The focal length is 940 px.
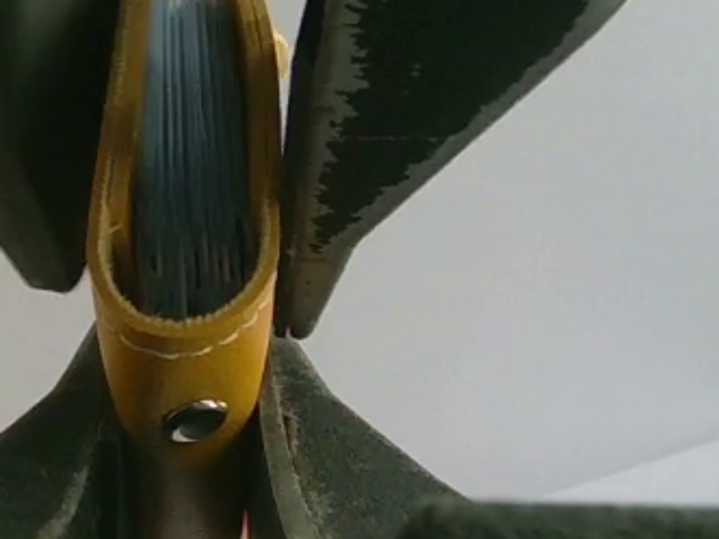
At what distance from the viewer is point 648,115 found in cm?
76.4

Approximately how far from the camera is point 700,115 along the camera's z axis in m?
0.780

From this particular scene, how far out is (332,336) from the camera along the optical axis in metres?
0.754

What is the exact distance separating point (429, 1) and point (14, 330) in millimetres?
649

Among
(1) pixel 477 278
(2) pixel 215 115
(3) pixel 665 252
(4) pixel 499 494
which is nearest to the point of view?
(2) pixel 215 115

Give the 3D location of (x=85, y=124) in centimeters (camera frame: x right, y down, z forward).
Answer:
(-3.4, -1.8, 11.3)

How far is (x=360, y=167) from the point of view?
0.296 feet

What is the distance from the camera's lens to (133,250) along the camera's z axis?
9.5 cm

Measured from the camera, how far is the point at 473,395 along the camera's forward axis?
2.702 ft

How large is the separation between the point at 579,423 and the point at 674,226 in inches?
7.51

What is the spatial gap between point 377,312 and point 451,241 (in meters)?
0.080

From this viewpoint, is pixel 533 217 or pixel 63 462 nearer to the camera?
pixel 63 462

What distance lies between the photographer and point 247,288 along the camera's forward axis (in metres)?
0.092

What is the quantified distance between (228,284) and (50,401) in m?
0.024

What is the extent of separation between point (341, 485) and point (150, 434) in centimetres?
2.6

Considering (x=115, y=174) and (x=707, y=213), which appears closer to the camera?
(x=115, y=174)

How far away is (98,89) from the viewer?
0.115 metres

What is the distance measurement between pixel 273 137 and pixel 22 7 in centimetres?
3.0

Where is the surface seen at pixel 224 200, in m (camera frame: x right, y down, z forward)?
(-0.015, -0.007, 0.100)

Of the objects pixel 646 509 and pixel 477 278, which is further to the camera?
pixel 477 278

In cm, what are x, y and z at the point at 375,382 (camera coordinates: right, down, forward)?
(1.0, 9.1, 78.6)

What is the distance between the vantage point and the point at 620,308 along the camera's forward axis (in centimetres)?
83.5

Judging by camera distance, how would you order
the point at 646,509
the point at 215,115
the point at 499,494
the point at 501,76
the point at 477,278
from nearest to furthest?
the point at 646,509 → the point at 501,76 → the point at 215,115 → the point at 477,278 → the point at 499,494
